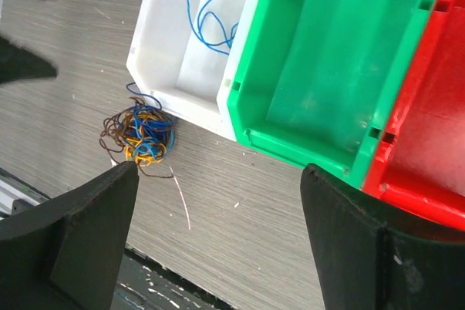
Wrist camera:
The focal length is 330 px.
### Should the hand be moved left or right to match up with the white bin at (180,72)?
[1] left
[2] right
1

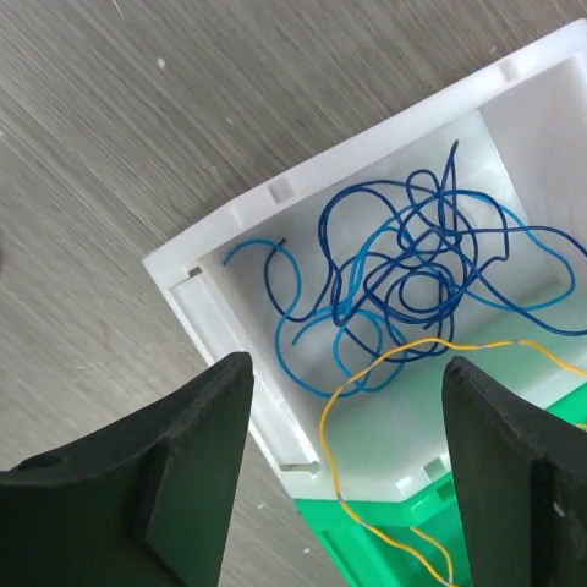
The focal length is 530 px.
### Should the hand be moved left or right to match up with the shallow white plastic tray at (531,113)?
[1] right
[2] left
1

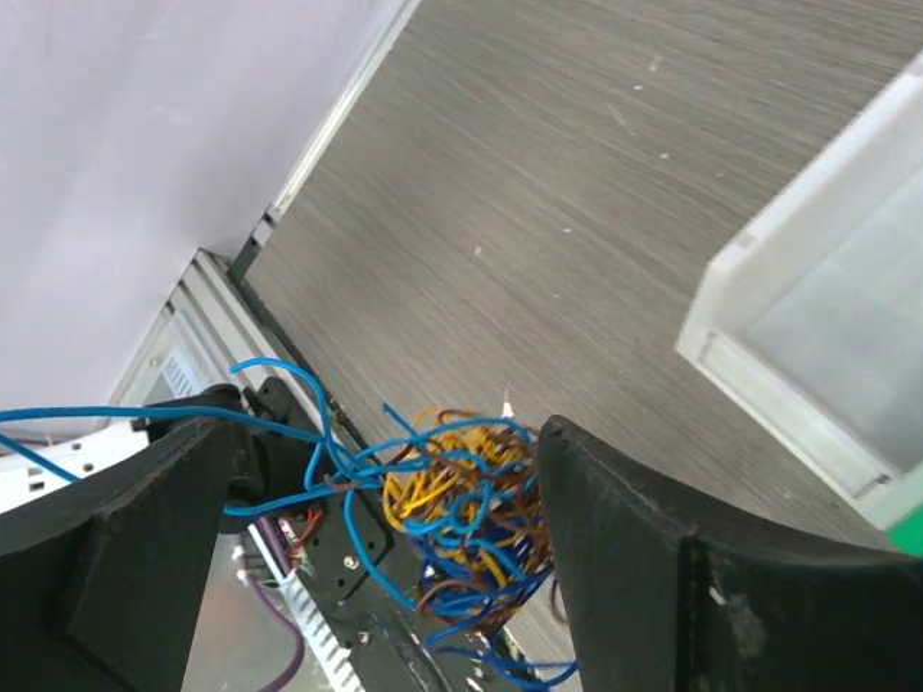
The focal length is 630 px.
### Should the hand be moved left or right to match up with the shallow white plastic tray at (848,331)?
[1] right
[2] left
1

